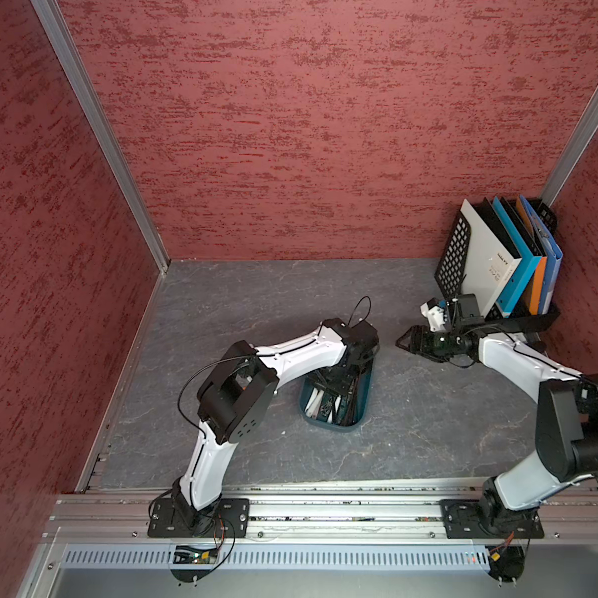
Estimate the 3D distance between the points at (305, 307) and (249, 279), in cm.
21.7
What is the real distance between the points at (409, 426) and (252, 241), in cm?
74.3
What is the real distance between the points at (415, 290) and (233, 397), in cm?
78.1
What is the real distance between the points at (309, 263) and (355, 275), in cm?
16.1
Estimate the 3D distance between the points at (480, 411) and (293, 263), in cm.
71.5
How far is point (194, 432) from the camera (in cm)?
86.6
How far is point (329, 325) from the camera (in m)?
0.679
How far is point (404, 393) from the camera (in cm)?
93.6
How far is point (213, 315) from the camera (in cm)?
109.3
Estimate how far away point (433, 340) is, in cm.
82.1
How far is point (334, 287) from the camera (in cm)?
116.7
